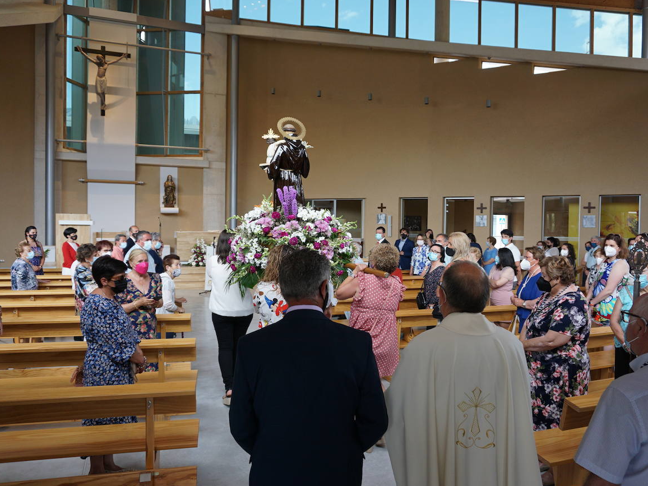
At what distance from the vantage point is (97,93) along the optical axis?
16126 mm

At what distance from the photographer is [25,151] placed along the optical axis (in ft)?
50.3

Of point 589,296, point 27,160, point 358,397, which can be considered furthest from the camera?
point 27,160

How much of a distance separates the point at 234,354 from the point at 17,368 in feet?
5.07

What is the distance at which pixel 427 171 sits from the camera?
50.6 ft

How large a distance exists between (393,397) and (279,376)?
0.51 meters

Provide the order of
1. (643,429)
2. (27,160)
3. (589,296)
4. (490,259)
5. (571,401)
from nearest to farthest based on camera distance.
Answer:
(643,429), (571,401), (589,296), (490,259), (27,160)

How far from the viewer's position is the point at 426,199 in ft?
51.1

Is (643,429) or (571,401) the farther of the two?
(571,401)

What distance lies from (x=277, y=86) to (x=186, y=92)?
2809mm

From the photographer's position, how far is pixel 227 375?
465cm

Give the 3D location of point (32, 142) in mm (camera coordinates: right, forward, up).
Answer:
(-7802, 15348, 2689)

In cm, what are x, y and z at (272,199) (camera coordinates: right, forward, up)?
(-53, 575, 44)

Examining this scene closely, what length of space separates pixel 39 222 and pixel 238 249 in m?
12.8

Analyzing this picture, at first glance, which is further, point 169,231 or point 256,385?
point 169,231

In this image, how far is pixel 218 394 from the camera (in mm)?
4897

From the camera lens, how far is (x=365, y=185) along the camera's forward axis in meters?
16.0

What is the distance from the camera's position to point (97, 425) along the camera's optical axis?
10.3ft

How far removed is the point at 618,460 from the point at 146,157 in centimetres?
1670

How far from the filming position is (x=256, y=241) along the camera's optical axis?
4667 millimetres

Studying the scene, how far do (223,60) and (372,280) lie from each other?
14.2 m

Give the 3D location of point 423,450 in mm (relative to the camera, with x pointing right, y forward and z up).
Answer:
(353, 1980, -736)

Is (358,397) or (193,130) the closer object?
(358,397)
